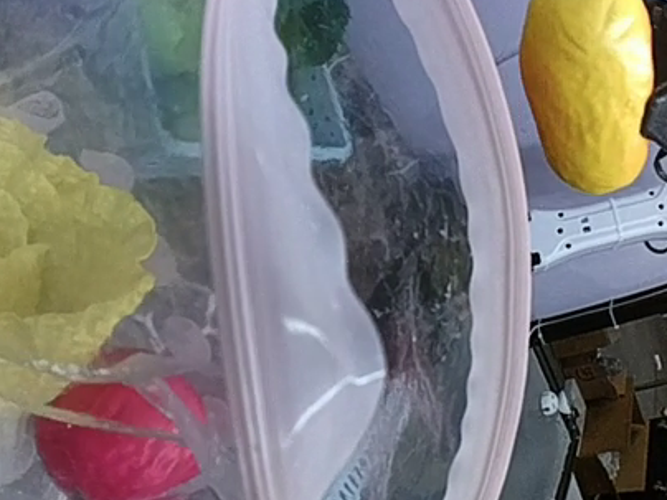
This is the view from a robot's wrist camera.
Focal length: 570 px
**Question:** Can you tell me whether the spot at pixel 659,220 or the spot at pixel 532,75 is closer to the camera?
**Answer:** The closer one is the spot at pixel 532,75.

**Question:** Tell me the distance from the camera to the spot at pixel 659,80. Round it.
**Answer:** About 20 cm from the camera.

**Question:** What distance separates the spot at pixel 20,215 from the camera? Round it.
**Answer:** About 14 cm from the camera.

